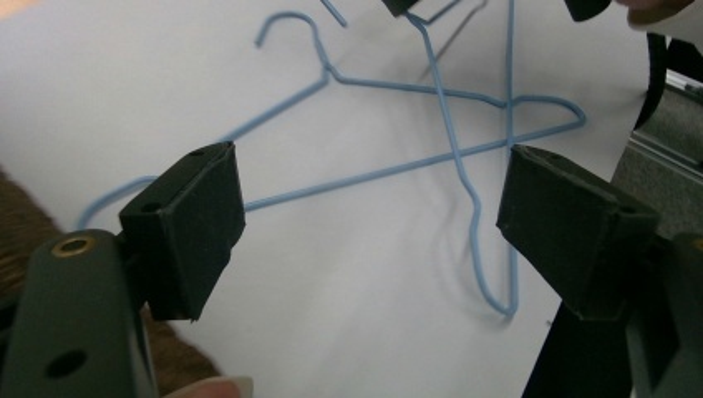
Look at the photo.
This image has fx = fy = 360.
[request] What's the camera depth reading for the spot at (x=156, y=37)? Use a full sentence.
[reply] The distance between the lens and the spot at (x=156, y=37) is 12.5 inches.
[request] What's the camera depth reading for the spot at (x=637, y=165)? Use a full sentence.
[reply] The distance between the lens and the spot at (x=637, y=165) is 42.2 inches.
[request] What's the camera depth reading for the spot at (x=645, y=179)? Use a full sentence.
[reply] The distance between the lens and the spot at (x=645, y=179) is 41.3 inches.
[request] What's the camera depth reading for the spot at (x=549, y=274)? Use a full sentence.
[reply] The distance between the lens and the spot at (x=549, y=274) is 3.5 inches.
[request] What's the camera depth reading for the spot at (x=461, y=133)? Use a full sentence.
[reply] The distance between the lens and the spot at (x=461, y=133) is 11.6 inches.
